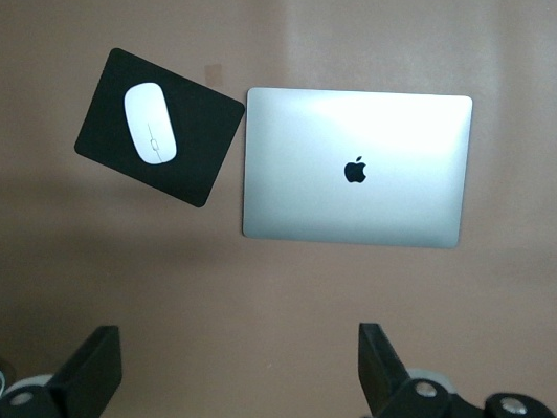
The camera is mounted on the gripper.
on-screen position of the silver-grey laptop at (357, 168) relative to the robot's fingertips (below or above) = above
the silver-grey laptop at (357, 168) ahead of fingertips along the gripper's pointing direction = 15.7 in
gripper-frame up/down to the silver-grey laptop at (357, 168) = 1.7 in up
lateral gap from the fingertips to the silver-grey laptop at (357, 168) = 5.3 in right
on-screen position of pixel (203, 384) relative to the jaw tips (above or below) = below
